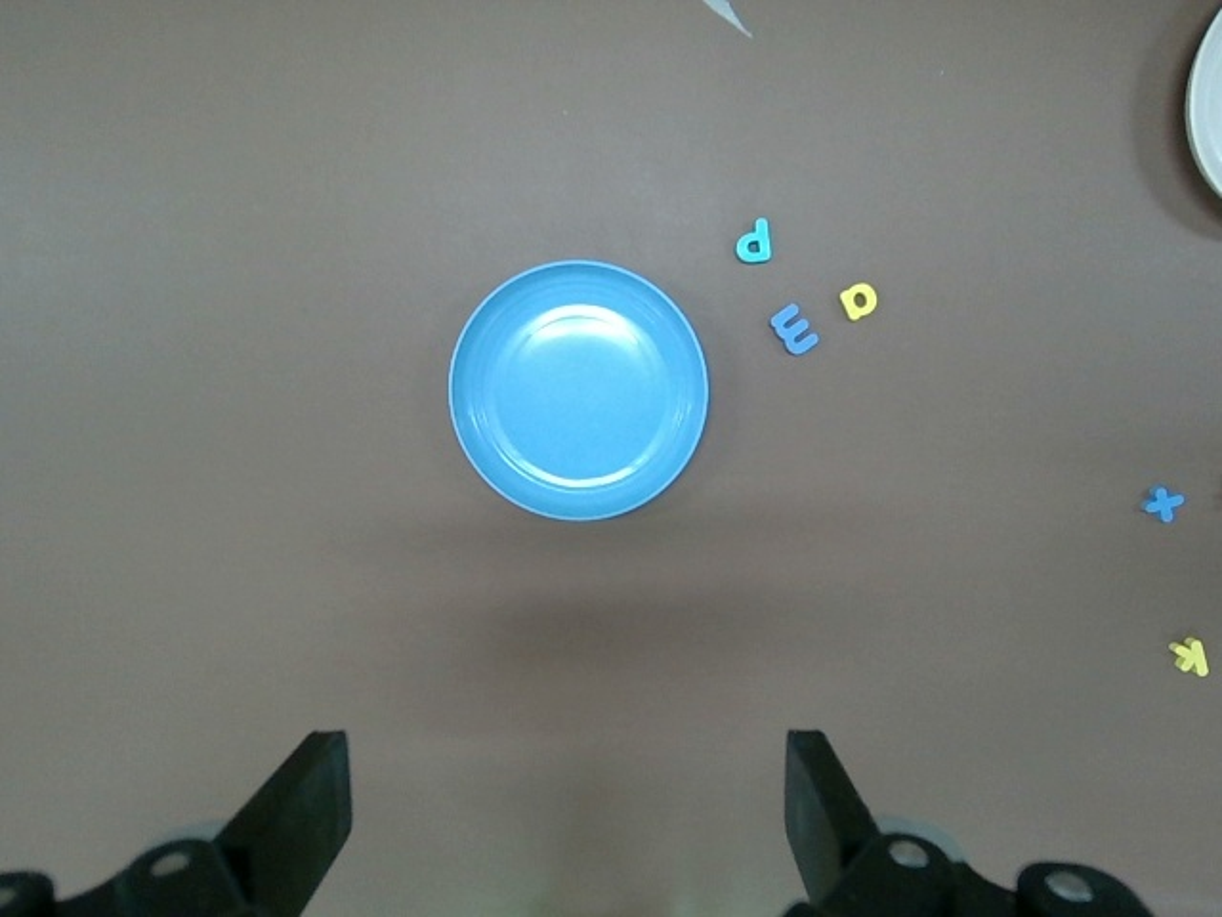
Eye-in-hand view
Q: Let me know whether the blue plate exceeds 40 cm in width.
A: No
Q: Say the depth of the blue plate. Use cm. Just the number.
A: 58.0
